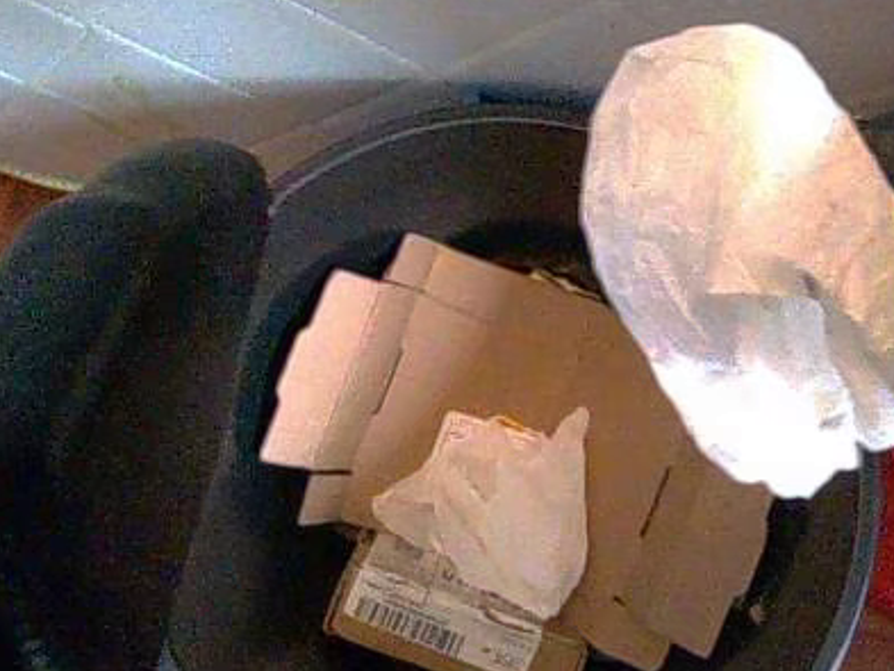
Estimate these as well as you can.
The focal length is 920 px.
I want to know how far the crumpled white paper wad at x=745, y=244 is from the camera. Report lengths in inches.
That's 3.4 in.
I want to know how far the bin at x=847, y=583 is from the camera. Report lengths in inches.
That's 13.4 in.
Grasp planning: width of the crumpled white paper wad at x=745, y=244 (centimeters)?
3.2 cm
